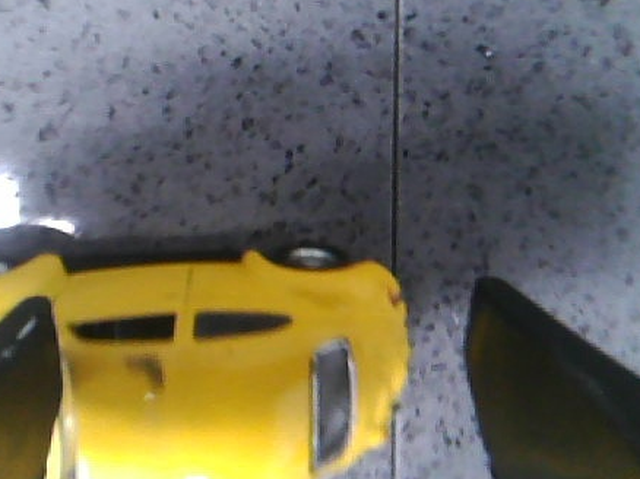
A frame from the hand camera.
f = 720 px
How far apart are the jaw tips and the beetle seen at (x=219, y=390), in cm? 1.2
